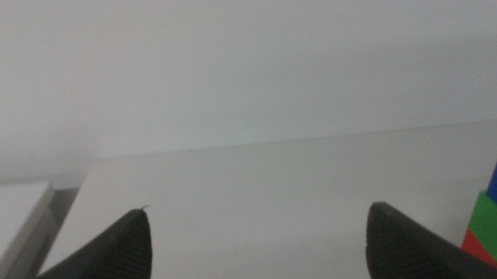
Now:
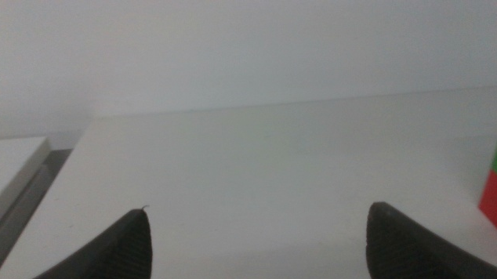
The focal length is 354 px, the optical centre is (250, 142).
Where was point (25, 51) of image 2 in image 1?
[28, 99]
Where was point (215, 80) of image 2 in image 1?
[212, 122]
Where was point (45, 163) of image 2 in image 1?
[48, 206]
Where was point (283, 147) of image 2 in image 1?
[277, 194]
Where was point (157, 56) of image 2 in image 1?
[156, 102]
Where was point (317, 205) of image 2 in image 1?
[309, 260]
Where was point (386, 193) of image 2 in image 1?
hidden
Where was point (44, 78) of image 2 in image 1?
[47, 124]
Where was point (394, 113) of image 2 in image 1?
[383, 154]
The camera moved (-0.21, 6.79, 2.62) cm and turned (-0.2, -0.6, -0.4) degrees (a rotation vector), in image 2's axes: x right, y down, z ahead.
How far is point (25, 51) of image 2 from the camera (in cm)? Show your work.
Same point in image 1: (28, 99)
Lens distortion: small
Without the rotation = (28, 99) rotated by (0.2, 0.6, 0.4) degrees = (33, 97)
Parallax in y = 97 − 51 = 46 px
Pixels from centre = 97 − 142 = -45 px
Depth = (focal length × move down − pixels from centre × move ahead) ÷ parallax = (354 × 6.79 − (-45) × 2.62) ÷ 46 = (2403.66 − (-117.9)) ÷ 46 = 2521.56 ÷ 46 = 54.8 cm
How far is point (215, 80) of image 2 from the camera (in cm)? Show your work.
Same point in image 1: (212, 122)
Lens distortion: small
Without the rotation = (212, 122) rotated by (0.2, 0.6, 0.4) degrees = (216, 121)
Parallax in y = 121 − 80 = 41 px
Pixels from centre = 121 − 142 = -21 px
Depth = (focal length × move down − pixels from centre × move ahead) ÷ parallax = (354 × 6.79 − (-21) × 2.62) ÷ 41 = (2403.66 − (-55.02)) ÷ 41 = 2458.68 ÷ 41 = 60.0 cm
